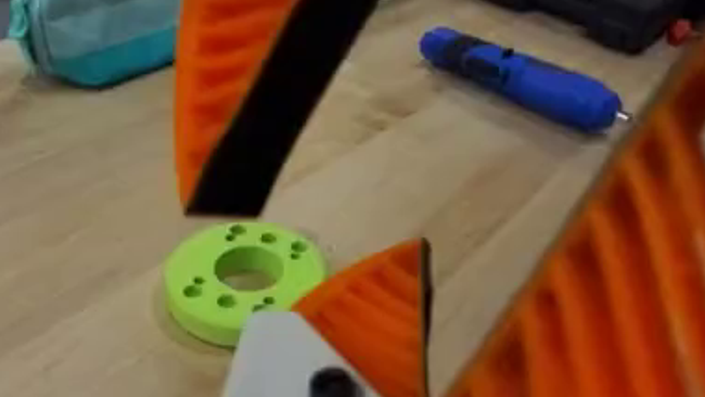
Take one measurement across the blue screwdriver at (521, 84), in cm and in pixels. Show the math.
Physical span ≈ 4.5 cm
Edges: (515, 103), (532, 58)
Apparent span = √((532 − 515)² + (103 − 58)²) = 48 px
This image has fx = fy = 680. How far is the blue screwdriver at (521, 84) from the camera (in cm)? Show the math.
Distance = focal length × physical span / apparent span = 680 × 4.5 / 48 = 63.8 cm
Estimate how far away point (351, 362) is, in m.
0.149
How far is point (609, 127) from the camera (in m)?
0.622
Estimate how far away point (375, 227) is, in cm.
46.5
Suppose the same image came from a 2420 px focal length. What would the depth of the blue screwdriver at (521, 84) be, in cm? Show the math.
Distance = focal length × physical span / apparent span = 2420 × 4.5 / 48 = 226.9 cm
